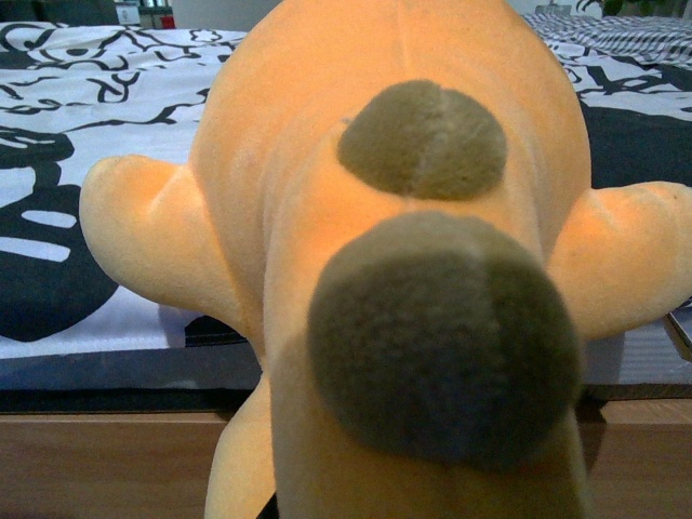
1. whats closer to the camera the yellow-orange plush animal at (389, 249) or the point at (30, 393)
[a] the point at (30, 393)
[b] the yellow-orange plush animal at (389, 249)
b
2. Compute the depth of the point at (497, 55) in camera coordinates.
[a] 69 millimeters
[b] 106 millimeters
b
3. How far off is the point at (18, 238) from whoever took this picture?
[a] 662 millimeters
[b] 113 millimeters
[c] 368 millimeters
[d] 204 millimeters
d
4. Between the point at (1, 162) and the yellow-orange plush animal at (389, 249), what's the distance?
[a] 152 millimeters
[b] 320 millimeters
b
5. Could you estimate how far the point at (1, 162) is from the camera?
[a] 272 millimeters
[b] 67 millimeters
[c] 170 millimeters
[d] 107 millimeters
a
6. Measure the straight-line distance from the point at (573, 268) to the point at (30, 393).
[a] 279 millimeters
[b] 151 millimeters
a
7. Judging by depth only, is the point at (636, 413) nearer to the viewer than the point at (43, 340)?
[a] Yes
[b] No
b
